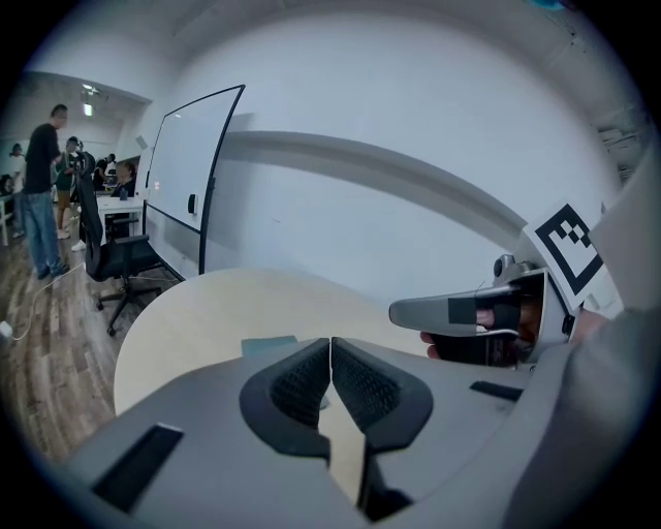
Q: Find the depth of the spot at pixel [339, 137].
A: Roughly 64.2 centimetres
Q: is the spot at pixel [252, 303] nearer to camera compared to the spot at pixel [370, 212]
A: Yes
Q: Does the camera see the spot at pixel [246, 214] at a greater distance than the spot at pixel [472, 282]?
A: Yes
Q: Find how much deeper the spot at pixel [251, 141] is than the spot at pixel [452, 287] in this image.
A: Roughly 12.5 centimetres
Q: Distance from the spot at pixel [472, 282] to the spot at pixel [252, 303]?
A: Roughly 115.7 centimetres
